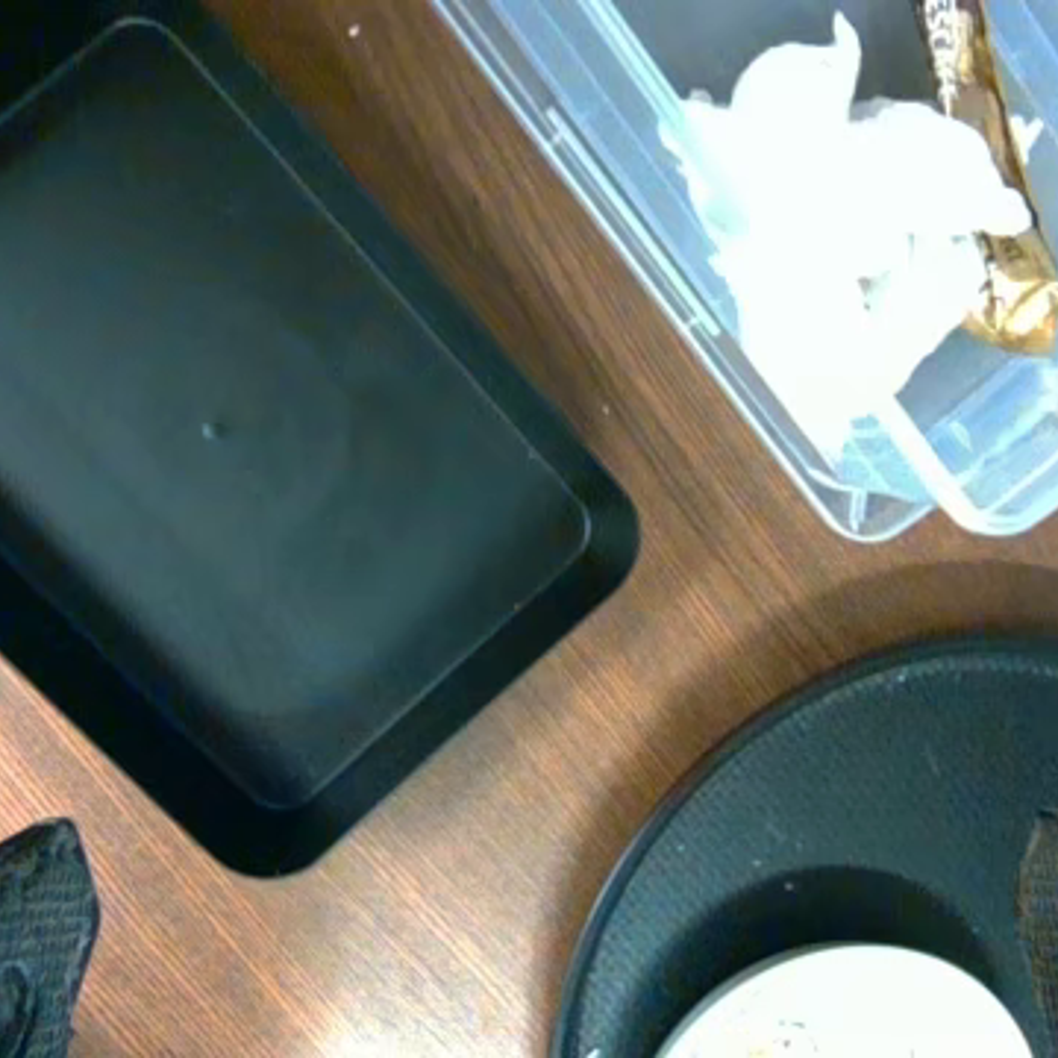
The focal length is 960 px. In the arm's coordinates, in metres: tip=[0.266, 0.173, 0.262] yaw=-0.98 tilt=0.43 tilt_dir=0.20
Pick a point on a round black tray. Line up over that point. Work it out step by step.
Round black tray: at (839, 833)
Where the gripper would land: (437, 580)
Gap right in the image ~ 0.166 m
Gap up in the image ~ -0.108 m
Image right, in the arm's axes = (cos(yaw), sin(yaw)) = (cos(-0.98), sin(-0.98)) = (0.557, -0.830)
Image up, in the arm's axes = (-sin(yaw), cos(yaw)) = (0.830, 0.557)
Move = gap right * image right + gap up * image up = 0.166 * (0.557, -0.830) + (-0.108) * (0.830, 0.557) = (0.003, -0.198) m
Target = tip + move = (0.266, 0.173) + (0.003, -0.198) = (0.269, -0.025) m
Distance to move = sqrt(0.003**2 + (-0.198)**2) = 0.198 m
Already lined up (within 0.02 m)? 0.198 >= 0.02, so no
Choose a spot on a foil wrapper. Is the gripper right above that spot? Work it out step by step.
Foil wrapper: at (1015, 318)
Where the gripper would land: (437, 580)
Gap right in the image ~ 0.219 m
Gap up in the image ~ 0.102 m
Image right, in the arm's axes = (cos(yaw), sin(yaw)) = (cos(-0.98), sin(-0.98)) = (0.557, -0.830)
Image up, in the arm's axes = (-sin(yaw), cos(yaw)) = (0.830, 0.557)
Move = gap right * image right + gap up * image up = 0.219 * (0.557, -0.830) + 0.102 * (0.830, 0.557) = (0.207, -0.125) m
Target = tip + move = (0.266, 0.173) + (0.207, -0.125) = (0.473, 0.048) m
Distance to move = sqrt(0.207**2 + (-0.125)**2) = 0.242 m
Lined up (within 0.02 m)? 0.242 >= 0.02, so no
